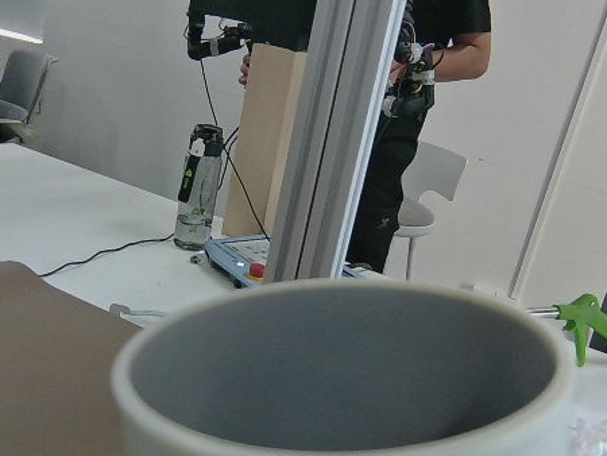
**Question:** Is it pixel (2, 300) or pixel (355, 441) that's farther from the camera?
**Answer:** pixel (2, 300)

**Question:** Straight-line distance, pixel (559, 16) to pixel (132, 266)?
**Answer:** about 176.8cm

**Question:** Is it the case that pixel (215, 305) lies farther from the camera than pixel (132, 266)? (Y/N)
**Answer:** N

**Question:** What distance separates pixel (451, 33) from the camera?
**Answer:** about 159.9cm

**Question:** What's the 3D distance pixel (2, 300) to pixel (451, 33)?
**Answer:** about 130.2cm

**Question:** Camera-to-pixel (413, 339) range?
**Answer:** about 15.1cm

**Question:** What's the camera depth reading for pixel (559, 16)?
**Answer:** about 214.9cm

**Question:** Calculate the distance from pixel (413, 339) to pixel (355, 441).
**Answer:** about 3.2cm

